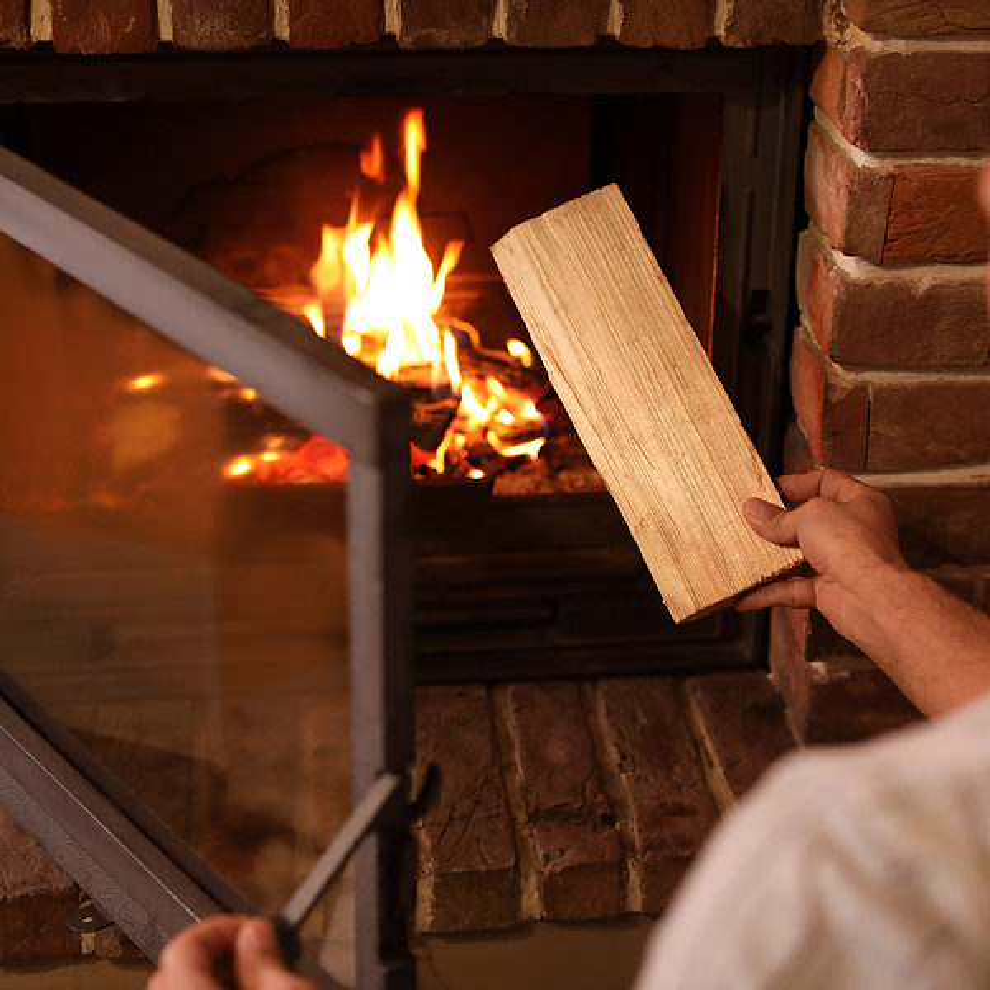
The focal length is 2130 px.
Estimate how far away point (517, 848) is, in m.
1.667
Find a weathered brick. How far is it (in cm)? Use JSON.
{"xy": [462, 817], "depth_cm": 168.7}
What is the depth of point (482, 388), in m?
1.874
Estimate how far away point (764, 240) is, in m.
1.696
